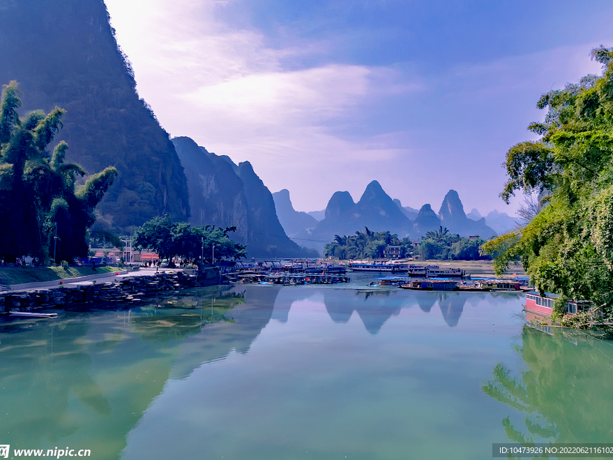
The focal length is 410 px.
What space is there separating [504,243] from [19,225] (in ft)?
128

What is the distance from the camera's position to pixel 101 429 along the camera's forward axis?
12.0 meters

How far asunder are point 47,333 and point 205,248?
49.8m

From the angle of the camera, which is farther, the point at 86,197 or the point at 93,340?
the point at 86,197

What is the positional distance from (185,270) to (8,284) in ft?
102

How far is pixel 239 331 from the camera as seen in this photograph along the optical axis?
88.0ft

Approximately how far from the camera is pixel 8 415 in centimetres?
1284

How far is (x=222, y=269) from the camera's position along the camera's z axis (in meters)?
76.8

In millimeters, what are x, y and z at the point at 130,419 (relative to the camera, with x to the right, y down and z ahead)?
(-5401, 5802, 12596)

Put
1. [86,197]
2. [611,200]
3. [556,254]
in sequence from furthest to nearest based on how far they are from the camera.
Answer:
[86,197]
[556,254]
[611,200]

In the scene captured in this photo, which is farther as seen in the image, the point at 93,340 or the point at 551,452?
the point at 93,340

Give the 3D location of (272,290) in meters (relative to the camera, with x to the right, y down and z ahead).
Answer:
(-4.72, 8.25, 56.80)

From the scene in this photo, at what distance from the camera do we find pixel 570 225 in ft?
70.8

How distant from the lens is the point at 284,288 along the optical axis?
59.4m

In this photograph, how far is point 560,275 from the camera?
853 inches

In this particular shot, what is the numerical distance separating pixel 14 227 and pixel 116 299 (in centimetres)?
1064

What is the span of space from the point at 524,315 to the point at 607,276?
1598 cm

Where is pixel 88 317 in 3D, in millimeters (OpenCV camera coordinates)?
(-16110, 6483, 30287)

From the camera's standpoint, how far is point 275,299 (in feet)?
153

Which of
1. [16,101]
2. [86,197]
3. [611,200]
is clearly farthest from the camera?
[86,197]

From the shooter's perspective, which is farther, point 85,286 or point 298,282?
point 298,282

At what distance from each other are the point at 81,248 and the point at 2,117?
15234mm

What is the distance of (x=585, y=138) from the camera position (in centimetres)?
2150
